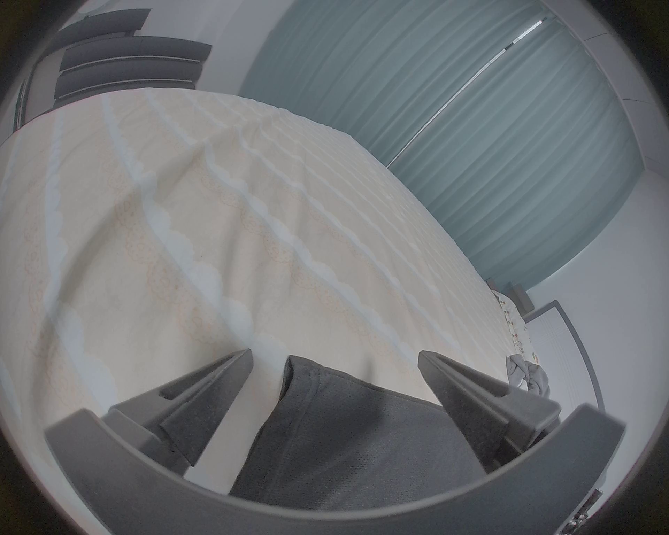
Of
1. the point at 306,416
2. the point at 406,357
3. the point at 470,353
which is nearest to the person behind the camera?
the point at 306,416

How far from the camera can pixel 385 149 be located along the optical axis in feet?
3.693

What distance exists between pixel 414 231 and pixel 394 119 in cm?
110.9

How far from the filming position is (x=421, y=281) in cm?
26.3

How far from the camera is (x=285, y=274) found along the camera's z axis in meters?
0.127

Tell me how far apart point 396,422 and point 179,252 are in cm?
17.8

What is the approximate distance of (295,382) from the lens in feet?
0.278

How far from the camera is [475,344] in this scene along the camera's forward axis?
0.908 feet

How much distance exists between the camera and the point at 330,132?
59.9cm

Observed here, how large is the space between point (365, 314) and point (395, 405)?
77mm

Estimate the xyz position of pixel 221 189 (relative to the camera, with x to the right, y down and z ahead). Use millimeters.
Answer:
(-95, -66, 132)

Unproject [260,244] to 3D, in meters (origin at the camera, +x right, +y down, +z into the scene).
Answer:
(-0.053, -0.017, 0.128)

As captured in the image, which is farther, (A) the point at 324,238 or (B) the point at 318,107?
(B) the point at 318,107

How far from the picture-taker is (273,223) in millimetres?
148

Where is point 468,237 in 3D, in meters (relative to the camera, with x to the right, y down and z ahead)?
(1.083, -0.232, 1.215)

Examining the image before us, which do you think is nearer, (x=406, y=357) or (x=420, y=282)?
(x=406, y=357)

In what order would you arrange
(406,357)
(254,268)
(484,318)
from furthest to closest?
1. (484,318)
2. (406,357)
3. (254,268)

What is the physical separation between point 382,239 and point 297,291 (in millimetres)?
178

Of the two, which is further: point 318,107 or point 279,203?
point 318,107

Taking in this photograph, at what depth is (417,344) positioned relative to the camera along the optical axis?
17.1cm

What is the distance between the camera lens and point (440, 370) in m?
0.070

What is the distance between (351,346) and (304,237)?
10.0 cm

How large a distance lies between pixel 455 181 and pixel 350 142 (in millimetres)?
847
